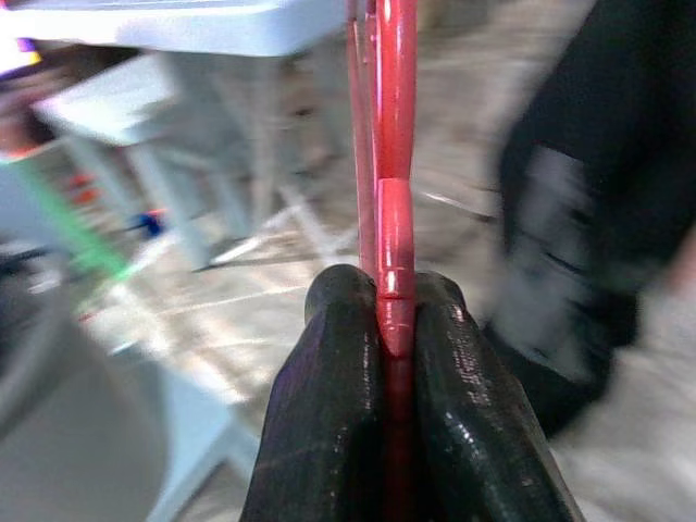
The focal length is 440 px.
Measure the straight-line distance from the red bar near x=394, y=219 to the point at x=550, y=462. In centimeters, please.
Approximately 4.3cm
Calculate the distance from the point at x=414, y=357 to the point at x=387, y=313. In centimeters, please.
Approximately 0.8cm
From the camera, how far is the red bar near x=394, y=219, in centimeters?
Approximately 7.5cm
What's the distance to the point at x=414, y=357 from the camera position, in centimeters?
Approximately 6.9cm
